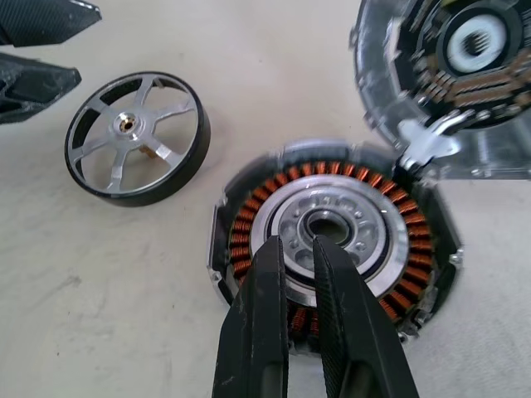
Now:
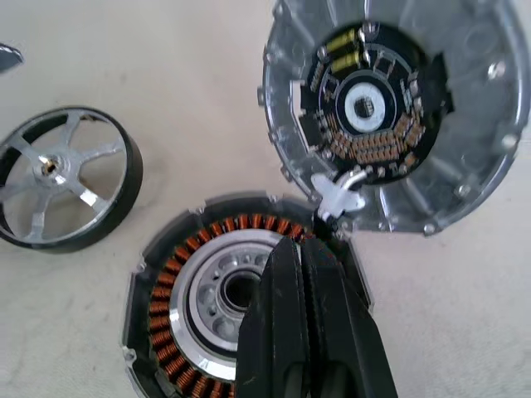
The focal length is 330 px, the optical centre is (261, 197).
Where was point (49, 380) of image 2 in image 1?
[132, 315]
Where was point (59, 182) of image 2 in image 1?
[136, 138]
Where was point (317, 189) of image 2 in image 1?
[403, 136]
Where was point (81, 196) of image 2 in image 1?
[157, 151]
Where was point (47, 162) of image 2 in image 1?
[125, 119]
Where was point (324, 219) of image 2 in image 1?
[407, 167]
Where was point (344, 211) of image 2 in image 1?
[433, 157]
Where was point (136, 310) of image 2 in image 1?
[220, 249]
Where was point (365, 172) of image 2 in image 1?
[464, 115]
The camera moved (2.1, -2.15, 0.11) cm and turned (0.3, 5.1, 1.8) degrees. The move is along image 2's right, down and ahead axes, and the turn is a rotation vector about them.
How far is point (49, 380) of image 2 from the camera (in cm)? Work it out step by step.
In image 1: (132, 315)
Lens distortion: small
Corrected for the turn = (132, 315) rotated by (-0.3, -5.1, -1.8) degrees = (101, 326)
Disparity in y = 326 − 380 = -54 px
Pixels from centre = 326 − 197 = 129 px
Depth = (focal length × move down − pixels from centre × move ahead) / disparity = (330 × (-2.15) − 129 × 0.11) / (-54) = (-709.5 − 14.19) / (-54) = -723.69 / (-54) = 13.4 cm
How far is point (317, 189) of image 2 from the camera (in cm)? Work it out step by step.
In image 1: (403, 136)
Lens distortion: small
Corrected for the turn = (403, 136) rotated by (-0.3, -5.1, -1.8) degrees = (367, 136)
Disparity in y = 136 − 189 = -53 px
Pixels from centre = 136 − 197 = -61 px
Depth = (focal length × move down − pixels from centre × move ahead) / disparity = (330 × (-2.15) − (-61) × 0.11) / (-53) = (-709.5 − (-6.71)) / (-53) = -702.79 / (-53) = 13.3 cm
